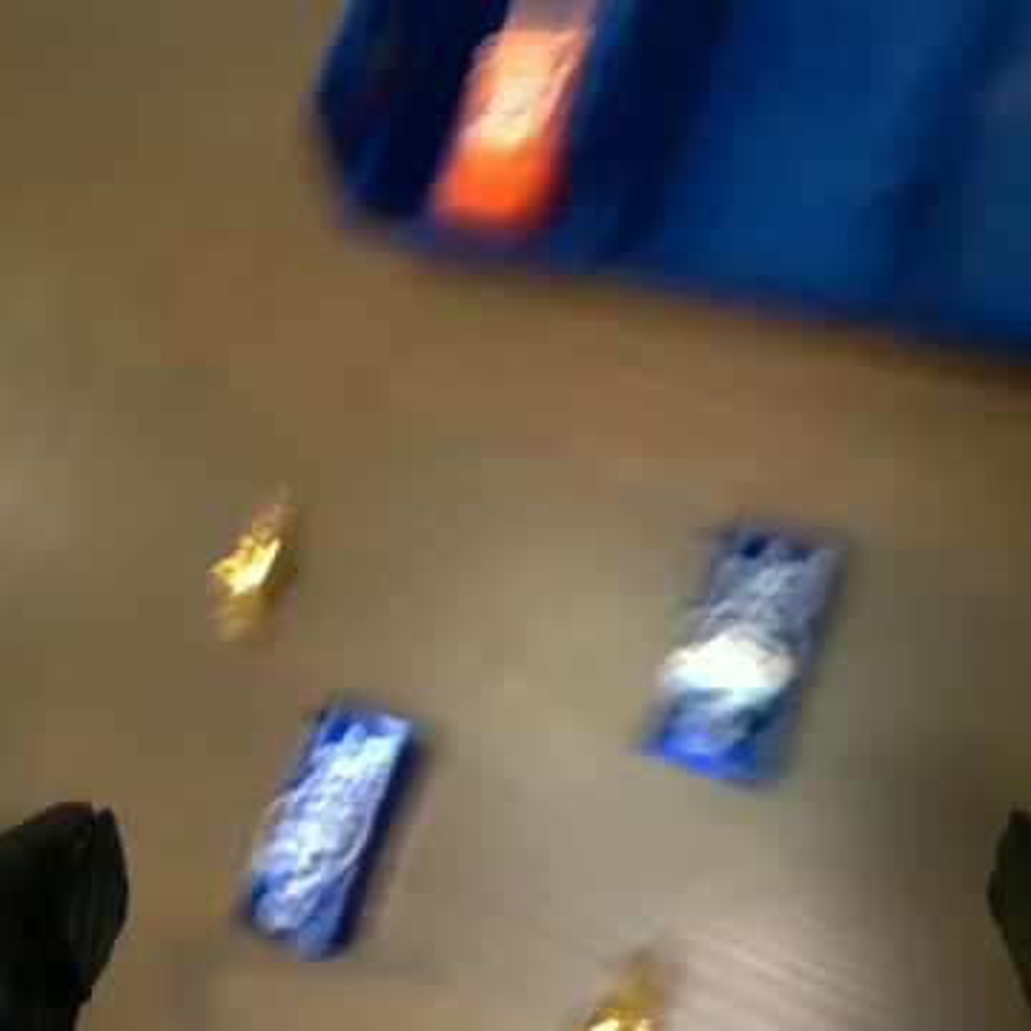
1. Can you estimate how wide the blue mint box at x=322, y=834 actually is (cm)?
4.2 cm wide.
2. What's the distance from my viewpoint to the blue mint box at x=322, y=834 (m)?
The blue mint box at x=322, y=834 sits about 0.317 m away.
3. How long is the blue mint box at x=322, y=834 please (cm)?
About 8.1 cm, I think.
